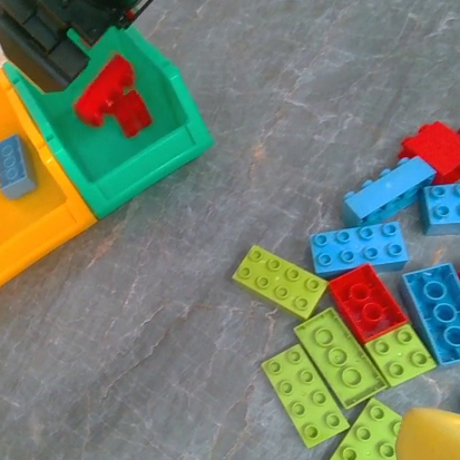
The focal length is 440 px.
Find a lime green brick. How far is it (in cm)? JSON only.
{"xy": [319, 420], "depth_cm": 29.3}
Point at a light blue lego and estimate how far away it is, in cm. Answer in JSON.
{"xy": [339, 252], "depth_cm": 32.2}
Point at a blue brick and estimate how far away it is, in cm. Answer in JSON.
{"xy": [442, 313], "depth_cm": 29.2}
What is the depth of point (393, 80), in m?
0.386
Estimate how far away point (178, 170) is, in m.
0.413
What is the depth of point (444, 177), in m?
0.314
